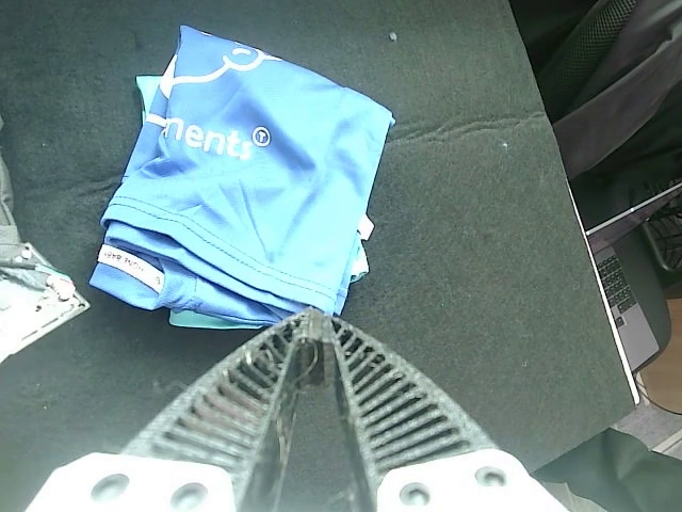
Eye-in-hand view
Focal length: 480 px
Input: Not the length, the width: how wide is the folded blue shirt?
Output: 17.1 centimeters
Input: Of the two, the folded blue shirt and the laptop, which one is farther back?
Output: the laptop
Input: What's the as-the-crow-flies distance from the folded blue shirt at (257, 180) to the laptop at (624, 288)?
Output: 86.2 centimeters
